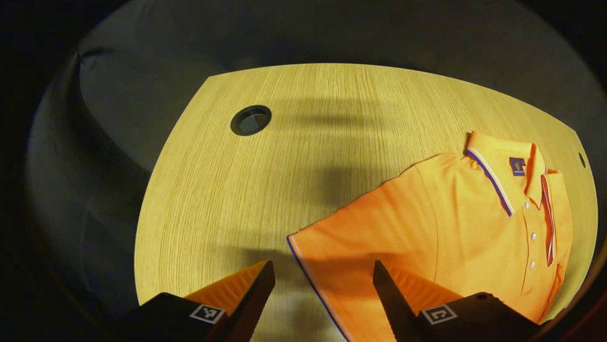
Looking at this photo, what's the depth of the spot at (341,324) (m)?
0.118 m.
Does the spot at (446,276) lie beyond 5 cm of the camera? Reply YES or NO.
YES.
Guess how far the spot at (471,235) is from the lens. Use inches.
5.3 in.
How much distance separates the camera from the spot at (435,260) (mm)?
134 mm.
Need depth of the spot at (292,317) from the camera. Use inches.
5.1 in.
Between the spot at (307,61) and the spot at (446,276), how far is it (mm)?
409 mm.
